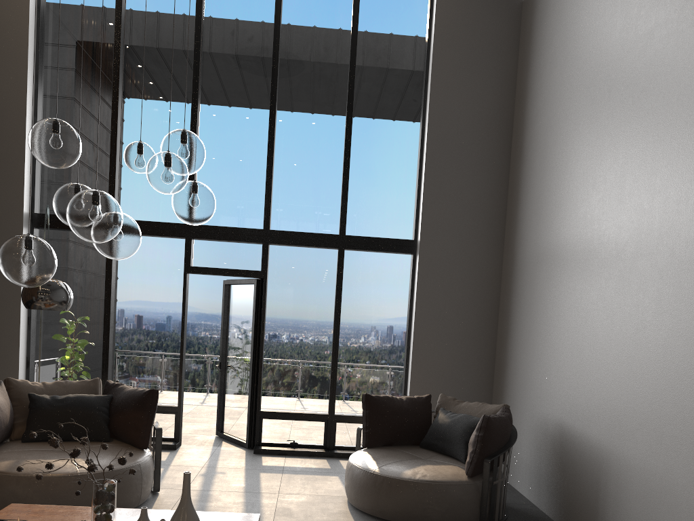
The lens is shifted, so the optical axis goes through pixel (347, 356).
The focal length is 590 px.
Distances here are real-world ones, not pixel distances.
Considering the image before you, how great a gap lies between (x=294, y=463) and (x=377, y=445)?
1.23m

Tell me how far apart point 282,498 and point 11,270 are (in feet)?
10.2

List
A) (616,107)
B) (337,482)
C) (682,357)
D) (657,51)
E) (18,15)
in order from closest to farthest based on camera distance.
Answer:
(682,357) < (657,51) < (616,107) < (337,482) < (18,15)

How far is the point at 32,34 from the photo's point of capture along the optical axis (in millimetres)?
6316

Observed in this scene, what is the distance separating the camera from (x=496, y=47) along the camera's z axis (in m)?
6.52

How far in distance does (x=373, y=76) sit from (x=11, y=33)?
385 centimetres

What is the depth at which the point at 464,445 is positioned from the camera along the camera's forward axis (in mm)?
5024

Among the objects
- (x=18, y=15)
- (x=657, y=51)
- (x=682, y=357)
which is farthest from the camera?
(x=18, y=15)

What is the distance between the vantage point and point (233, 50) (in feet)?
21.7

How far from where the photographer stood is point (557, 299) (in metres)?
5.12

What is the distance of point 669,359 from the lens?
11.4 ft

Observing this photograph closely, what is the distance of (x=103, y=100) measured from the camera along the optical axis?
657 centimetres

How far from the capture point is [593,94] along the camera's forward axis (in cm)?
466

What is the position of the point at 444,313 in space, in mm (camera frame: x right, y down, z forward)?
(1093, -495, 6670)

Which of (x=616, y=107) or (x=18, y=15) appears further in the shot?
(x=18, y=15)

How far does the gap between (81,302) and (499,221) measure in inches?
188

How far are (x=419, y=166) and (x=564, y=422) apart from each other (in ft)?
11.2

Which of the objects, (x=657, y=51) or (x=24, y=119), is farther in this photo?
(x=24, y=119)

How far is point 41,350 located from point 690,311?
635 cm

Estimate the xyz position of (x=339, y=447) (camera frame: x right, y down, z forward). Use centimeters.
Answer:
(-8, 105, 690)

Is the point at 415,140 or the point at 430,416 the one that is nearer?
the point at 430,416

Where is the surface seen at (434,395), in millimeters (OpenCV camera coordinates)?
(987, 430, 6723)

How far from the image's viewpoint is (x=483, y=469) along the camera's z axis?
458 centimetres
